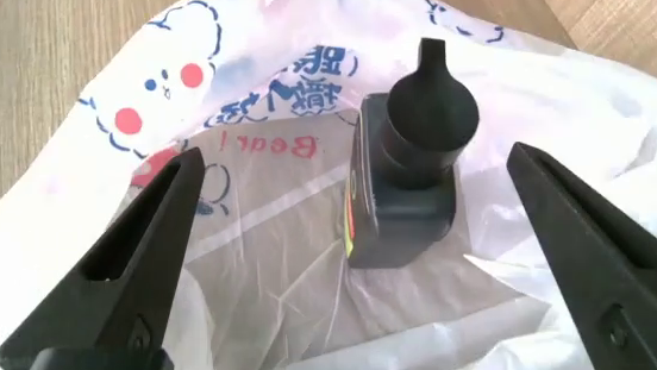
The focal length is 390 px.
From where this photo was taken, how far away is the thin shopping bag at 242,275?
A: 46.1 centimeters
B: 176.7 centimeters
C: 23.6 centimeters
D: 90.3 centimeters
Answer: C
If I'm looking through this camera, how far away is the spot at pixel 330,288?
A: 45.6 centimeters
B: 23.8 centimeters
Answer: B
Can you measure the spot at pixel 410,275 to the thin shopping bag at 242,275?
A: 15.3 centimeters
B: 10.3 centimeters
Answer: B
Distance from the spot at pixel 288,138 to the spot at pixel 296,317?
A: 5.6 centimeters
B: 11.6 centimeters
C: 24.1 centimeters
Answer: B
In this picture, how far from the camera is the spot at pixel 410,275?
A: 6.0 centimeters
B: 12.1 centimeters
C: 24.3 centimeters
D: 48.9 centimeters
Answer: C
